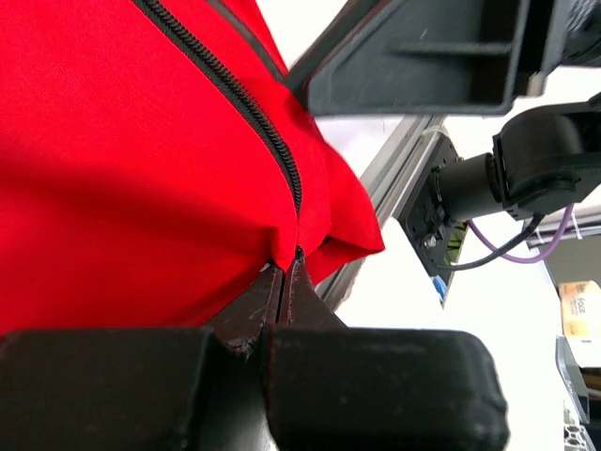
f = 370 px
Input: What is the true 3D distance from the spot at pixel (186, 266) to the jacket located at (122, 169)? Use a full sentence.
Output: The distance separating the spot at pixel (186, 266) and the jacket located at (122, 169) is roughly 4 centimeters.
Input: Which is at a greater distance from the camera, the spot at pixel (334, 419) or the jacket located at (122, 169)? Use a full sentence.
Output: Of the pair the spot at pixel (334, 419) and the jacket located at (122, 169), the one farther out is the jacket located at (122, 169).
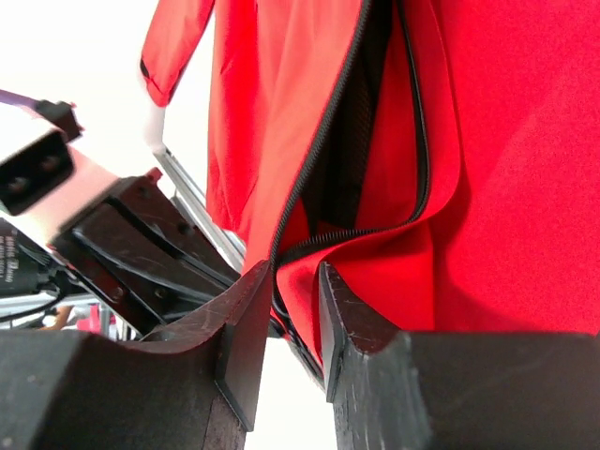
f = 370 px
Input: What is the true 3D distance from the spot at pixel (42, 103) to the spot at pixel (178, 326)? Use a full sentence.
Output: The distance separating the spot at pixel (42, 103) and the spot at pixel (178, 326) is roughly 18 centimeters.
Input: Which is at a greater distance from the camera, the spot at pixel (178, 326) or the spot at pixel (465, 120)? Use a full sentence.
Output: Of the pair the spot at pixel (178, 326) and the spot at pixel (465, 120), the one farther out is the spot at pixel (465, 120).
